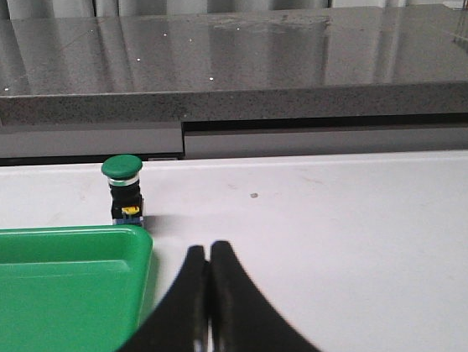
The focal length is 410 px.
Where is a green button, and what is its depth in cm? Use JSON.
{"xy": [122, 166], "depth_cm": 38.9}
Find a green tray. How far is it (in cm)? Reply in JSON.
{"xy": [35, 299], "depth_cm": 34.9}
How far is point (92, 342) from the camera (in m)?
0.31
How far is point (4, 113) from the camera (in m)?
0.52
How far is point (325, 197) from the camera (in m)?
0.47
